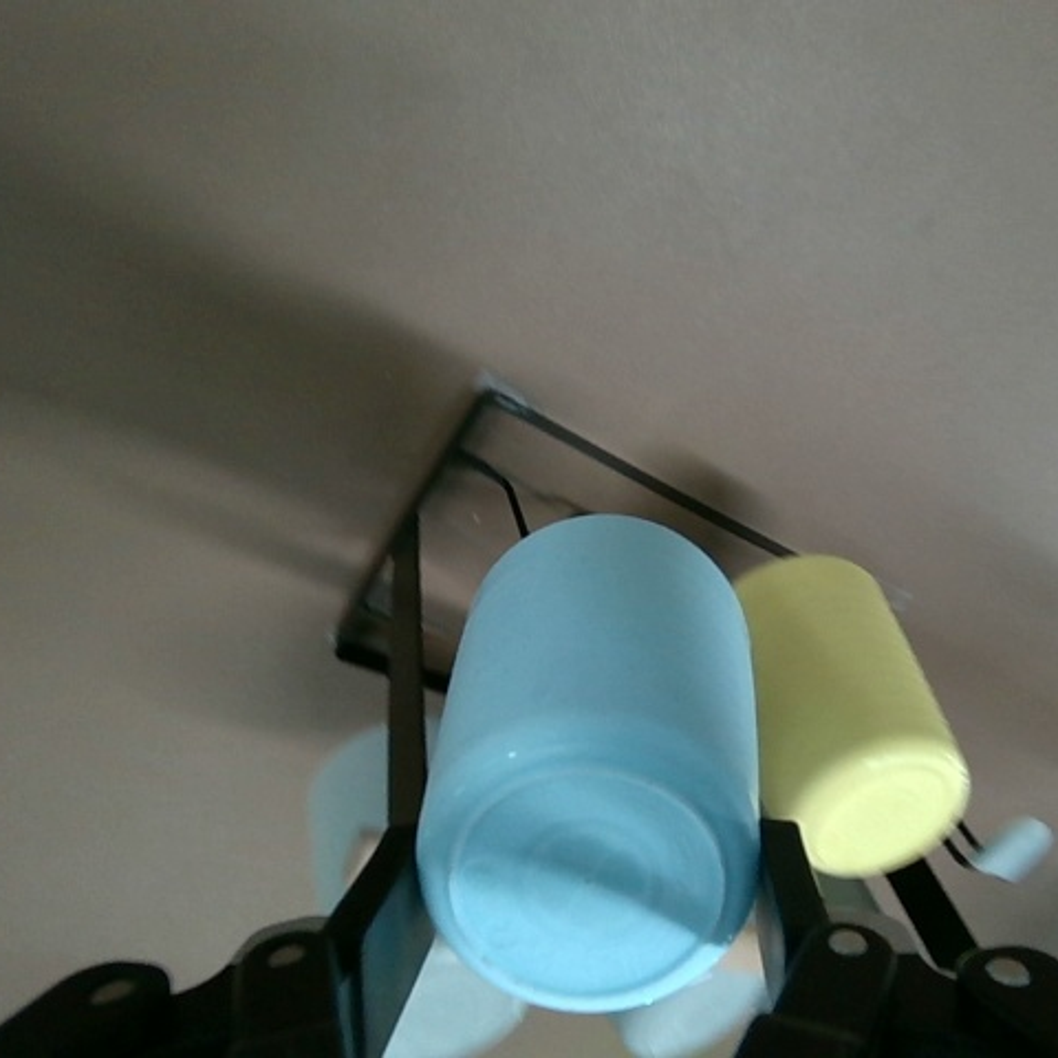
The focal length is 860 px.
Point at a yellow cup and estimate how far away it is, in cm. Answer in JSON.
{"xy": [865, 770], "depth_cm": 24.1}
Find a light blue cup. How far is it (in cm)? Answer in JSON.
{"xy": [589, 838], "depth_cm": 13.2}
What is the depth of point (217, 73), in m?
0.253
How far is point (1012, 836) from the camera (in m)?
0.314
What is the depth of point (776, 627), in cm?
28.1
